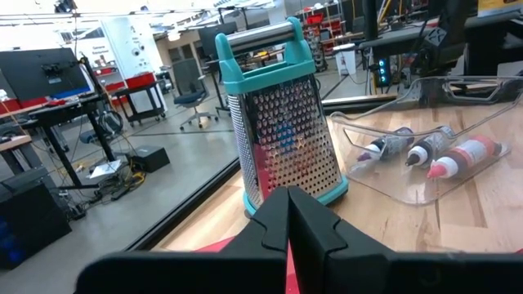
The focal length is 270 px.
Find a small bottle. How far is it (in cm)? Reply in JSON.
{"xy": [467, 154], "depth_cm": 39.0}
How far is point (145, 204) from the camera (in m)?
2.326
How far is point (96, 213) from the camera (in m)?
2.405
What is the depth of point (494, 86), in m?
0.600
